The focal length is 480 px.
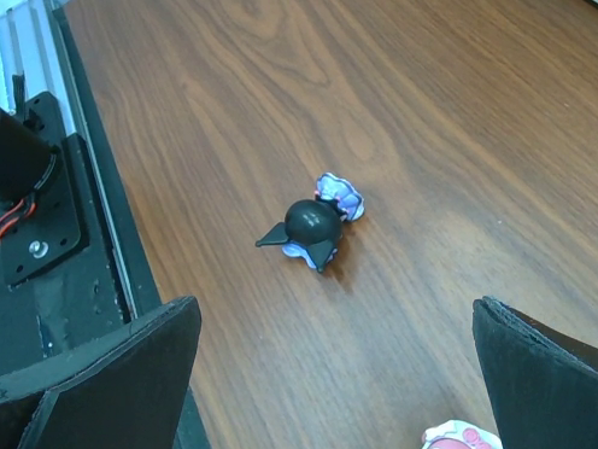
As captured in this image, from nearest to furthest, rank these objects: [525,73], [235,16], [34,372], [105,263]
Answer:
[34,372] → [525,73] → [105,263] → [235,16]

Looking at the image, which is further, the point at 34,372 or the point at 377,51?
the point at 377,51

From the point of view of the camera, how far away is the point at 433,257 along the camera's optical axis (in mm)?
274

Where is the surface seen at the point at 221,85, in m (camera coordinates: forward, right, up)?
(0.413, -0.065, 0.117)

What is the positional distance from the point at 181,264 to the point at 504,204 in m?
0.217

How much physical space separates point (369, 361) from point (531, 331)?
6.45 inches

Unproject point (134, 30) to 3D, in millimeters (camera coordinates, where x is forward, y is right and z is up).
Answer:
(499, -165, 194)

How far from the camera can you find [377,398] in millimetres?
248

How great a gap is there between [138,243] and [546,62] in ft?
1.037

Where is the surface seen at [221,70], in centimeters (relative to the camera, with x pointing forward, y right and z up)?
(42.2, -6.6, 13.2)

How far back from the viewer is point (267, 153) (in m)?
0.359

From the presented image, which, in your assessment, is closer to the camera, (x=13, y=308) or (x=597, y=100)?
(x=597, y=100)

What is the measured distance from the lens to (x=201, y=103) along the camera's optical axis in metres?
0.411

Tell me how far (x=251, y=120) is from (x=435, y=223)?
17.4 cm

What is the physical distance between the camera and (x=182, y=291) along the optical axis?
327 mm

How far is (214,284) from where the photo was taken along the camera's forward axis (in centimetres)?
32.1

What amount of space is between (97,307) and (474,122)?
0.949 ft

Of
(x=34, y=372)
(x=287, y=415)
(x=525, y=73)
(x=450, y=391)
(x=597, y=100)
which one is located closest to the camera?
(x=34, y=372)

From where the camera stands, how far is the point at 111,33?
1.681 feet

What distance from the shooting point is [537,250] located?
0.834ft

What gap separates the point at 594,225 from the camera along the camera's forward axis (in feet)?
0.818

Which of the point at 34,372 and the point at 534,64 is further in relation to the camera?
the point at 534,64

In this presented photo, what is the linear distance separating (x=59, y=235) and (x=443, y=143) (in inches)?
11.55
